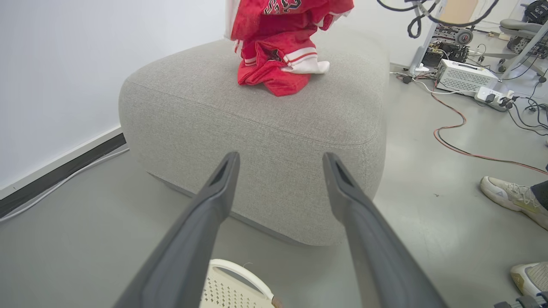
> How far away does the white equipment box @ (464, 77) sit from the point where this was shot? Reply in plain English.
It's about 121.1 cm away.
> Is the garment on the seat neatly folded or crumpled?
The garment is crumpled in a loose heap.
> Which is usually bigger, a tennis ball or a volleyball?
A volleyball.
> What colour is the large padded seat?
The padded seat is light grey.
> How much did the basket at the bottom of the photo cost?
The photo can't show its price.
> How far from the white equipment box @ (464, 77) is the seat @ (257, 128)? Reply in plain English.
It comes to 151.7 cm.
